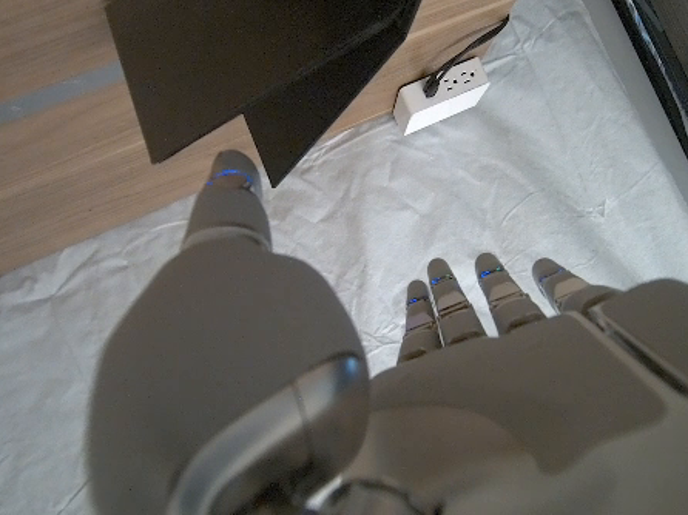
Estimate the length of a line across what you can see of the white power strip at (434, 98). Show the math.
Actual size ≈ 15.3 cm
Edges: (394, 115), (487, 77)
Size in pixels = √((487 − 394)² + (115 − 77)²) = 100 px
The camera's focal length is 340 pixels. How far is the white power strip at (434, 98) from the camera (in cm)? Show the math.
Distance from the camera = focal length × actual size ÷ size in pixels = 340 × 15.3 ÷ 100 = 52.0 cm
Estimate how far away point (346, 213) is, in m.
0.563
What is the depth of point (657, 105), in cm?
142.9
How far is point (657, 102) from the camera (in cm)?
143.1
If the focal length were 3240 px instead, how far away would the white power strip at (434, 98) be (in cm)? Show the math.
Distance from the camera = focal length × actual size ÷ size in pixels = 3240 × 15.3 ÷ 100 = 495.7 cm
